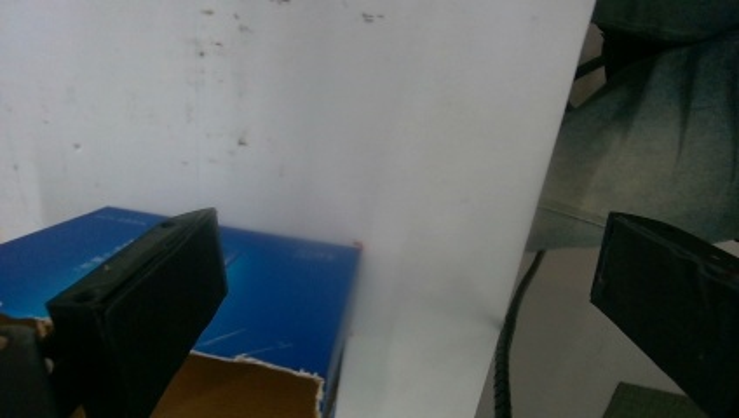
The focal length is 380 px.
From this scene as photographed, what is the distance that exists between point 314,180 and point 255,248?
0.076m

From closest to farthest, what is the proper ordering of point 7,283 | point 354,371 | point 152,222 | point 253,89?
1. point 7,283
2. point 253,89
3. point 152,222
4. point 354,371

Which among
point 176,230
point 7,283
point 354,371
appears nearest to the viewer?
point 176,230

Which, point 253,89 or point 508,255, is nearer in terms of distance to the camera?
point 253,89

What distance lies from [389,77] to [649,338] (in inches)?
10.22

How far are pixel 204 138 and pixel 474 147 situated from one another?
0.229m

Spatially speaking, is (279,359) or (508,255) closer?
(279,359)

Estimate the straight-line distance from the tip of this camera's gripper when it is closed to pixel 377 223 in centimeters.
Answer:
22.3

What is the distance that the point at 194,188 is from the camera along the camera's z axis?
0.341 m

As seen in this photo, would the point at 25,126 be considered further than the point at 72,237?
Yes

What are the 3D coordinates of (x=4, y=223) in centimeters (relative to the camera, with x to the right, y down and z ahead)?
(-36.0, 1.4, 37.0)

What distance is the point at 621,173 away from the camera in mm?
412

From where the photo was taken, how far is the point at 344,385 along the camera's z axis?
0.396 m

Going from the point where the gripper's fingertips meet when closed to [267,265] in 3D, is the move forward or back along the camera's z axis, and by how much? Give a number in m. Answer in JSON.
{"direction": "forward", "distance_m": 0.179}

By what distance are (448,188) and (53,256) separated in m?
0.295

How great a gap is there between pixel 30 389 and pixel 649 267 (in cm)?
10.5

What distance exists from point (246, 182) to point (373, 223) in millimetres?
119

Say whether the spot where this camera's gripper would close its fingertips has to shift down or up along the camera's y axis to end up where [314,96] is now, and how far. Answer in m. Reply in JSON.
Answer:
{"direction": "up", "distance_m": 0.099}

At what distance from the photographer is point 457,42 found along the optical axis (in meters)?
0.286

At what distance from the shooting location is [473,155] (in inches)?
12.24

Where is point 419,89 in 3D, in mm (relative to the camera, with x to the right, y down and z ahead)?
(39, -95, 299)

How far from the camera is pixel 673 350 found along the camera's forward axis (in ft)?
0.237

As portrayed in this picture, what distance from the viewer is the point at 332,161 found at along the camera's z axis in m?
0.322

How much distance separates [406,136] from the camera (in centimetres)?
31.1

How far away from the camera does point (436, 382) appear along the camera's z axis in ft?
1.259

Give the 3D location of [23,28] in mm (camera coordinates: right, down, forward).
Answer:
(-285, -149, 310)

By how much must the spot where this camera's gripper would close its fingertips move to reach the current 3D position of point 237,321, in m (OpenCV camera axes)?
(-0.088, 0.059, 0.111)
